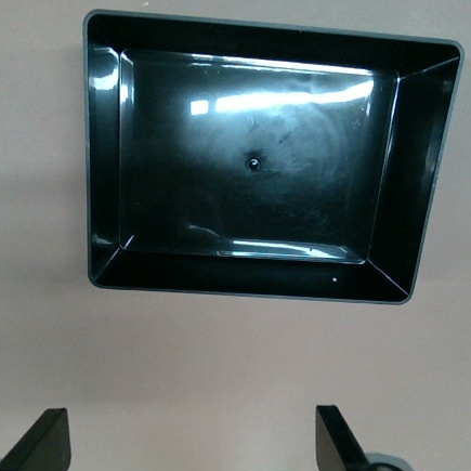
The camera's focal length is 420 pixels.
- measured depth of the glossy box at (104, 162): 42.1 centimetres
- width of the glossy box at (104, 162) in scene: 32.7 centimetres
